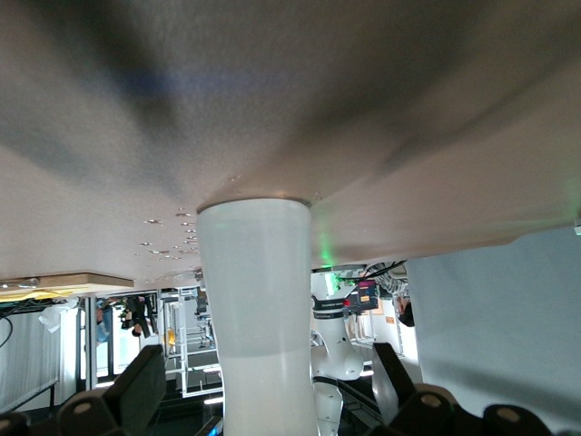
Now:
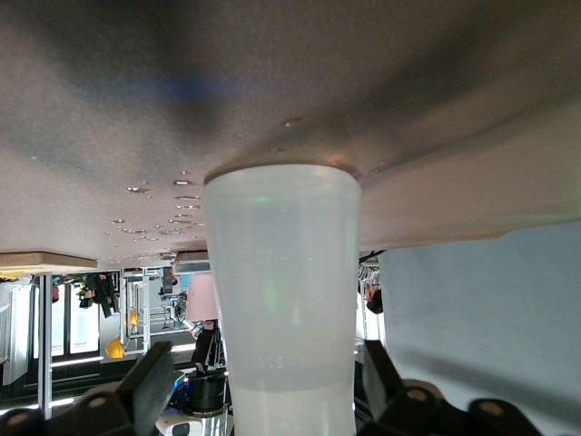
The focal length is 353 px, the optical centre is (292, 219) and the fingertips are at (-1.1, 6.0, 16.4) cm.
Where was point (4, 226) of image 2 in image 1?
[53, 249]
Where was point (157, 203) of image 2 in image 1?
[170, 229]
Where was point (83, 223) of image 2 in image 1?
[117, 247]
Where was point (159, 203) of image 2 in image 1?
[171, 229]
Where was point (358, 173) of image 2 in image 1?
[306, 201]
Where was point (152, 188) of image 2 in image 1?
[162, 219]
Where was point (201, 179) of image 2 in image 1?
[194, 212]
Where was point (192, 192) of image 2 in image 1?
[192, 220]
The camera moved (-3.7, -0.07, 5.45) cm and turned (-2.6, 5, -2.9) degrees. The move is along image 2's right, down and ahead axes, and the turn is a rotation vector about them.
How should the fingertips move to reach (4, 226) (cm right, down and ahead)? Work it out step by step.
Match in image 1: (53, 249)
Lens distortion: small
Without the rotation = (53, 249) rotated by (2.6, -5, 2.9) degrees = (5, 221)
Shift in y = 221 − 226 = -5 px, too small to triangulate
Depth by eye ≈ 23.0 cm
Right of the camera ≈ -19.1 cm
Down from the camera ≈ 0.5 cm
From the fingertips = (right, down, depth) − fingertips = (-19.1, 0.5, 23.0) − (-1.1, 6.0, 16.4) = (-18.0, -5.5, 6.6) cm
Between the fingers? no
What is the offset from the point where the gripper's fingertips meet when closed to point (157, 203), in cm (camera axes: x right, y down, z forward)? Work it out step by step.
Match in image 1: (170, 229)
Lens distortion: small
Without the rotation = (170, 229) rotated by (2.6, -5, 2.9) degrees = (134, 206)
Shift in x = 134 − 157 = -23 px
Pixels from centre = 134 − 292 = -158 px
Depth = (focal length × move right − pixels from centre × move ahead) / shift = (353 × (-3.7) − (-158) × 5.45) / (-23) = (-1306.1 − (-861.1)) / (-23) = -445 / (-23) = 19.3 cm
Right of the camera = (x − centre x) × depth / focal length = (157 − 292) × 19.3 / 353 = -7.4 cm
Down from the camera = (y − centre y) × depth / focal length = (203 − 219) × 19.3 / 353 = -0.9 cm
From the fingertips = (right, down, depth) − fingertips = (-7.4, -0.9, 19.3) − (-1.1, 6.0, 16.4) = (-6.3, -6.9, 2.9) cm
Between the fingers? no
